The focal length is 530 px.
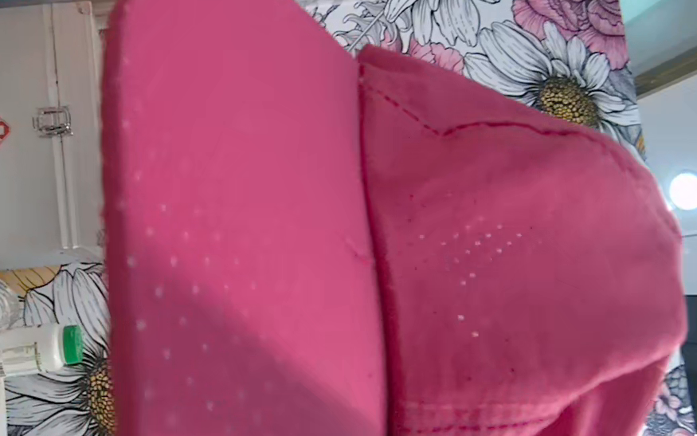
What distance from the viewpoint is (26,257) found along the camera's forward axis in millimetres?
501

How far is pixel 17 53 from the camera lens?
0.499 meters

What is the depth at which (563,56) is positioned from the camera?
3.059 ft

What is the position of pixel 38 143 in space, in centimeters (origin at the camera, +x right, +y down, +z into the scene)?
(-31.8, -7.3, 49.5)

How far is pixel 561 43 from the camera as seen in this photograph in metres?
0.934

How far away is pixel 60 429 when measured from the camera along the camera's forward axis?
2.102ft

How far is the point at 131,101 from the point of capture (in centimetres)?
6.3

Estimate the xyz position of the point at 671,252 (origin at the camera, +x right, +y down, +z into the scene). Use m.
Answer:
(0.068, 0.007, 0.141)

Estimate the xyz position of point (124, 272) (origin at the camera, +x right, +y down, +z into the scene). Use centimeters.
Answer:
(-2.6, 0.6, 5.9)

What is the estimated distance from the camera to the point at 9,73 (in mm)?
494

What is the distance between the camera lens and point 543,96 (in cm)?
91.5

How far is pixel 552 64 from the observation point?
3.038 ft
